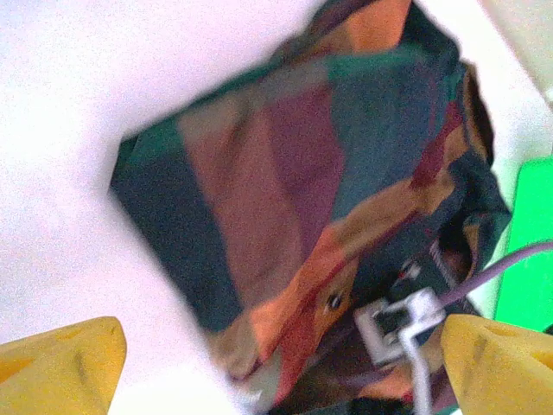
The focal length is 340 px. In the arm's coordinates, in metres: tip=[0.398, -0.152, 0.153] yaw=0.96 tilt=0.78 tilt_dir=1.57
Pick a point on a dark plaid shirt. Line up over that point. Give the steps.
Dark plaid shirt: at (285, 181)
Where the gripper would land: (138, 263)
Offset right in the image ≈ 0.072 m
Offset up in the image ≈ 0.047 m
Image right, in the arm's axes = (cos(yaw), sin(yaw)) = (cos(0.96), sin(0.96)) = (0.574, 0.819)
Image up, in the arm's axes = (-sin(yaw), cos(yaw)) = (-0.819, 0.574)
Move = offset right × image right + offset up × image up = 0.072 × (0.574, 0.819) + 0.047 × (-0.819, 0.574) = (0.003, 0.086) m
Target = tip + move = (0.398, -0.152) + (0.003, 0.086) = (0.401, -0.066) m
Length of the move = √(0.003² + 0.086²) = 0.086 m
Lined up before the move (within 0.02 m)? 0.086 ≥ 0.02, so no
